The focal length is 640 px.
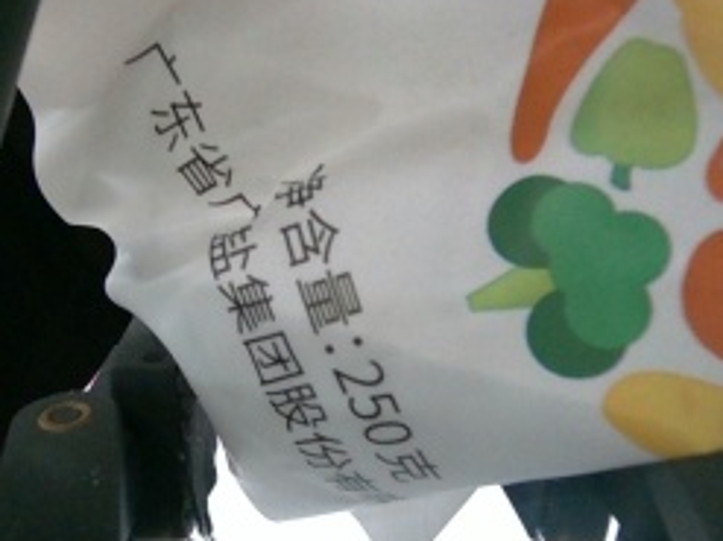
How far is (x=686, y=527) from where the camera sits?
6.5 cm

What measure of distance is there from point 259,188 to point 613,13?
40 mm

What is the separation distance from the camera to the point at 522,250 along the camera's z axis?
65mm

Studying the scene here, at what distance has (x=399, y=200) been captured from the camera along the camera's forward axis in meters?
0.066

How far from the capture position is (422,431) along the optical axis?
0.070 metres

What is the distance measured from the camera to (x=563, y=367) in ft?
0.218

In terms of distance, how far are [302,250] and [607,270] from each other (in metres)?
0.030

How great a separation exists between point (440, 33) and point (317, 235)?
0.024 m

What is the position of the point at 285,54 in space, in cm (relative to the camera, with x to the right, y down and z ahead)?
(-0.9, -2.4, 7.1)

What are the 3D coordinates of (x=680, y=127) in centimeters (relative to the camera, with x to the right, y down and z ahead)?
(3.0, -1.4, 6.4)

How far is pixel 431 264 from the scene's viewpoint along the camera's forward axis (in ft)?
0.215

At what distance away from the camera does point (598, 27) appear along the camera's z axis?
65 millimetres

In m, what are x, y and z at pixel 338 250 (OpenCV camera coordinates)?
(-0.003, -0.002, 0.066)

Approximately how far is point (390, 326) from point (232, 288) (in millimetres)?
18

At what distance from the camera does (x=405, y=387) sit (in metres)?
0.067

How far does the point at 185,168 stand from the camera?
2.95 inches

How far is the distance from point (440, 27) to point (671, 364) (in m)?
0.041
